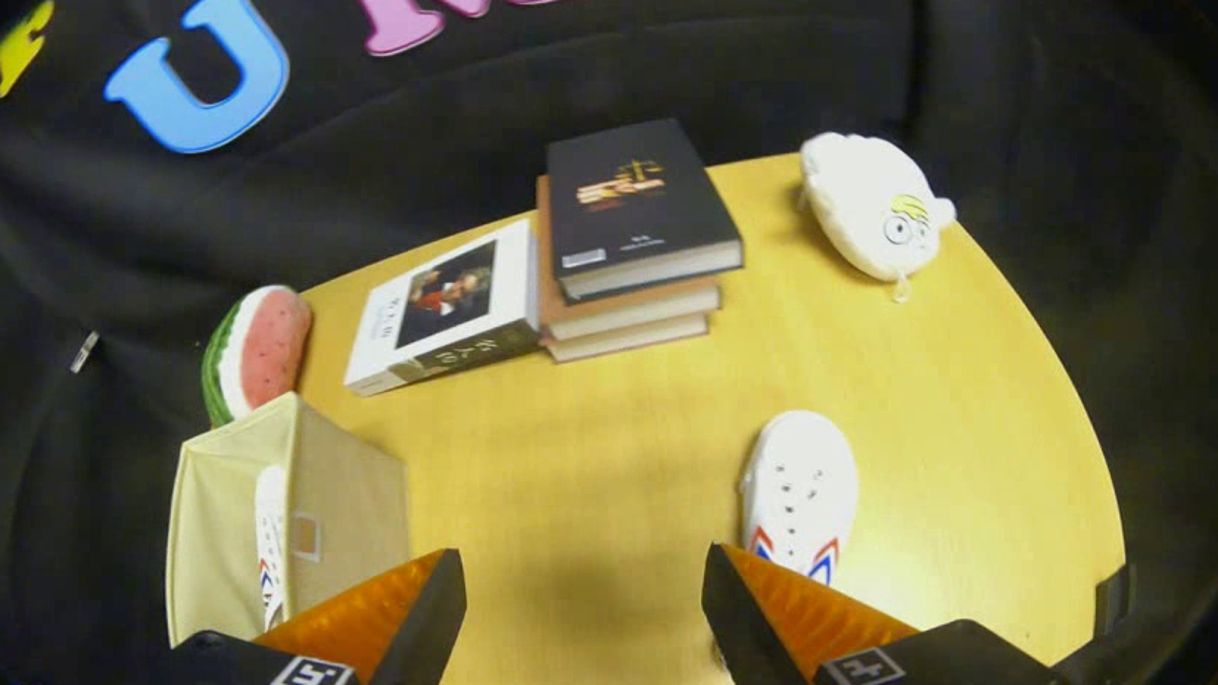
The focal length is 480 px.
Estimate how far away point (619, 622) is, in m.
0.335
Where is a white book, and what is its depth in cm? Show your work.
Pixel: (694, 324)
Opposite edges: (549, 353), (705, 322)
Span in the image = √((705 − 549)² + (353 − 322)²) = 159 px
Physical span ≈ 16.1 cm
Depth = focal length × physical span / span in the image = 480 × 16.1 / 159 = 48.6 cm
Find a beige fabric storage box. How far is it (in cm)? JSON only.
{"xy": [346, 489], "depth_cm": 37.1}
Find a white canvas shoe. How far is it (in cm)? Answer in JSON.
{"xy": [798, 486], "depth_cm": 30.7}
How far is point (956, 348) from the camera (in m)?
0.362
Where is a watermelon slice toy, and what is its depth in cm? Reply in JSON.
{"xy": [255, 349], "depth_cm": 54.2}
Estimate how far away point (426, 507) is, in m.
0.458
